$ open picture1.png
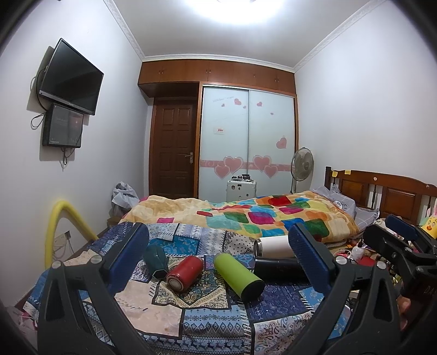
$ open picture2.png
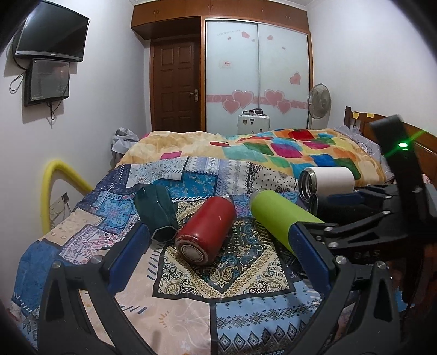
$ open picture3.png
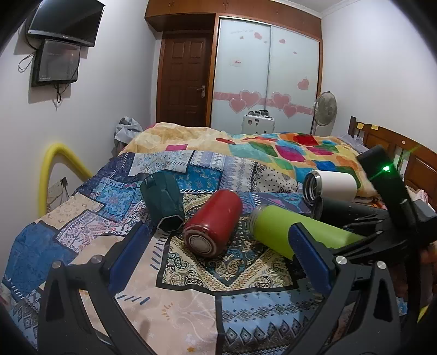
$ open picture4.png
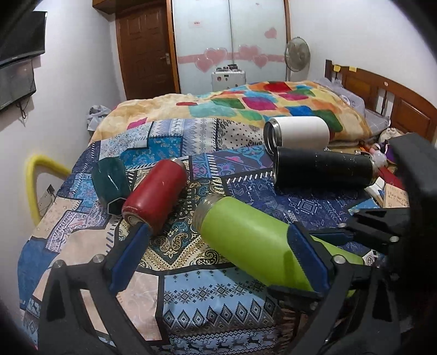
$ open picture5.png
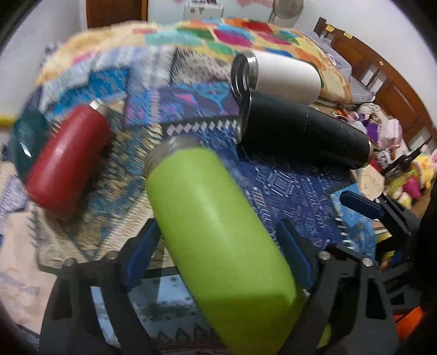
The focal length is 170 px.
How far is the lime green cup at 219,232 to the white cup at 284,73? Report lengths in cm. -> Estimated: 21.7 cm.
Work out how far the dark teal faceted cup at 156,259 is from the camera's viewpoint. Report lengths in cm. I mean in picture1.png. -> Somewhere near 39.4 cm.
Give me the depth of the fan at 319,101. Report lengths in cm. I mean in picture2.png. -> Close to 150.9 cm.
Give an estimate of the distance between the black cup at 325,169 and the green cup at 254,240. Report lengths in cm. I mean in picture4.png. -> Around 17.1 cm.
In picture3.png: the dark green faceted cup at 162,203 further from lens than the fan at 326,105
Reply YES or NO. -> NO
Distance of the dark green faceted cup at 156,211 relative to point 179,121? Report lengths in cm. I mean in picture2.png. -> Straight line: 265.6 cm.
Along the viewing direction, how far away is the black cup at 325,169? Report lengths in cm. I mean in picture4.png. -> Around 22.0 cm.
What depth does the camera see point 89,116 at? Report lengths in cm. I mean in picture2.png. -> Its depth is about 110.7 cm.
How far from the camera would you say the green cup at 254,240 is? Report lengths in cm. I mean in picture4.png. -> It's about 13.3 cm away.
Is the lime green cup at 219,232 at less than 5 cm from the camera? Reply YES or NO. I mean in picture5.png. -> NO
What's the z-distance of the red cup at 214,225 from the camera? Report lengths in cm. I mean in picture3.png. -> Roughly 20.3 cm from the viewpoint.
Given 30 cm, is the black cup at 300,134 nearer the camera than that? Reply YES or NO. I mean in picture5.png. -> YES
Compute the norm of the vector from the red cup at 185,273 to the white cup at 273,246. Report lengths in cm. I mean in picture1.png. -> Just about 27.8 cm.
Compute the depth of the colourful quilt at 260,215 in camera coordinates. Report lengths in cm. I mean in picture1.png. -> Close to 102.1 cm.
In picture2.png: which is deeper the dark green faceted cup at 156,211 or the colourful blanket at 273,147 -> The farther one is the colourful blanket.
